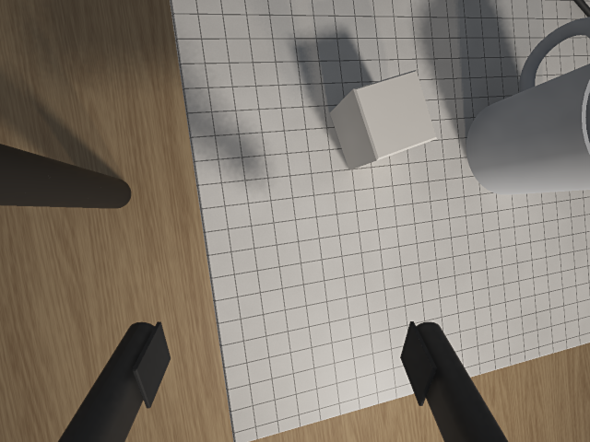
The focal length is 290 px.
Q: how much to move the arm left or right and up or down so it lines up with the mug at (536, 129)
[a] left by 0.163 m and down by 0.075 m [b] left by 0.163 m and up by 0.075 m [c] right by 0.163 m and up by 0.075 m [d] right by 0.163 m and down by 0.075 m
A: [c]
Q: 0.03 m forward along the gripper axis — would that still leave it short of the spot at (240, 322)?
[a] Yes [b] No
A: [a]
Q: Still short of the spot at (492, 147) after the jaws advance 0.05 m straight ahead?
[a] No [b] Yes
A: [b]
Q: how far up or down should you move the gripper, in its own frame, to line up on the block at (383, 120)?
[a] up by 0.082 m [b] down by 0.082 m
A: [a]
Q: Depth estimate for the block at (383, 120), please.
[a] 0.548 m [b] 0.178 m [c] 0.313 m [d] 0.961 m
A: [b]
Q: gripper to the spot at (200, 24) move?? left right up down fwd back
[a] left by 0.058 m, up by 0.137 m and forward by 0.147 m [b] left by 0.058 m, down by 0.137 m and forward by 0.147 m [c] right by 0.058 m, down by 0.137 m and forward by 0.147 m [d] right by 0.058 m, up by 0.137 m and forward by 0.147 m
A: [a]
